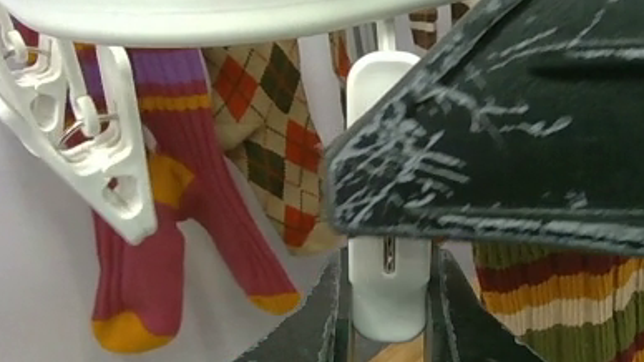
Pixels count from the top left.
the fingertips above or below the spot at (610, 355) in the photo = above
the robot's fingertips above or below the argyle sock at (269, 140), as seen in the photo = below
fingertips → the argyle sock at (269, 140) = 40.7cm
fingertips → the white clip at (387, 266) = 3.1cm
